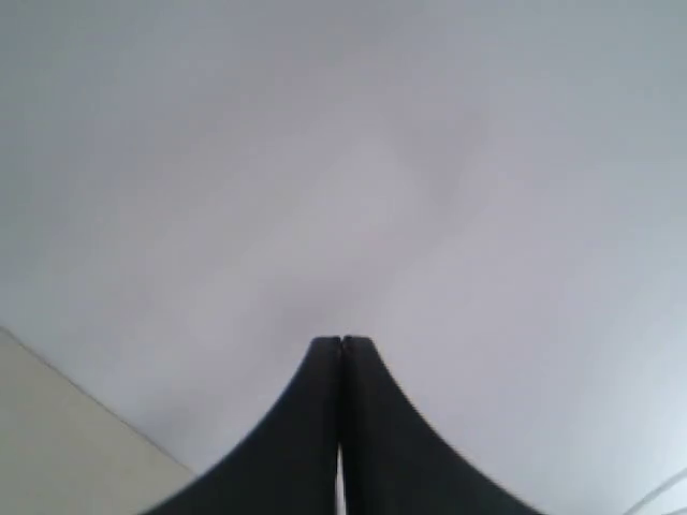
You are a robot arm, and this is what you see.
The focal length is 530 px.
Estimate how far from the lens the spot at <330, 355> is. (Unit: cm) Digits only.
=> 10
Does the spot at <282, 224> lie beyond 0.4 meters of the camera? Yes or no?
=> yes
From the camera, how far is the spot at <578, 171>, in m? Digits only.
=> 0.80
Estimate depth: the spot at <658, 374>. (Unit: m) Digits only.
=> 1.02
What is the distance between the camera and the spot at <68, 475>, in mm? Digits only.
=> 591
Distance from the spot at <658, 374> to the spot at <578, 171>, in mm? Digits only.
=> 494
